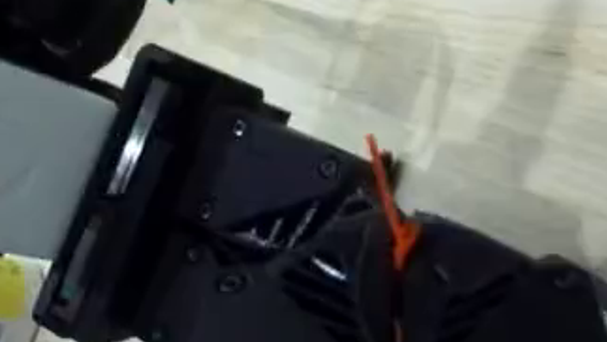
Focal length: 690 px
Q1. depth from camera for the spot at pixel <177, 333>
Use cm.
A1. 23.2

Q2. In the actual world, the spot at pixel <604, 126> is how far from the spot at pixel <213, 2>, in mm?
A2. 404

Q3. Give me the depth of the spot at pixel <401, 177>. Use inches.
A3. 14.6

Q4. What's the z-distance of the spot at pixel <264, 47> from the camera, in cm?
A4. 52.0

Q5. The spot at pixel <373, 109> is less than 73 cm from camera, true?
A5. Yep

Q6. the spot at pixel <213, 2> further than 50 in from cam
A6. Nope

